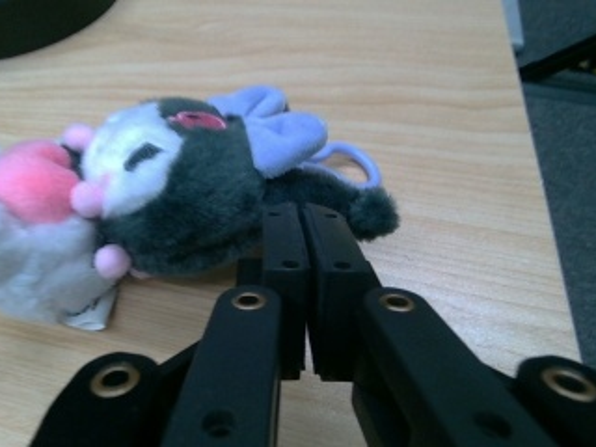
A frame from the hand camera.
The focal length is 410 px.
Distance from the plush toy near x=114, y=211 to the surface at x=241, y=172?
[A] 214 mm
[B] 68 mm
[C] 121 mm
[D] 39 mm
D
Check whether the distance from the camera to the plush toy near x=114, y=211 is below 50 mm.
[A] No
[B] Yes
A
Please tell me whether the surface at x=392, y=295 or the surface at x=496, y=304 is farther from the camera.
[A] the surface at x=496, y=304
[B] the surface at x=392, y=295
A
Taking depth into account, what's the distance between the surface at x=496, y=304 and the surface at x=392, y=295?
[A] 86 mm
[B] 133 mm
A
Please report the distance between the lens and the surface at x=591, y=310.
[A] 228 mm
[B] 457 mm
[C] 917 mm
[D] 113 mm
C
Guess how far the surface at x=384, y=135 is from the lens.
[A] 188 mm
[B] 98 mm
A
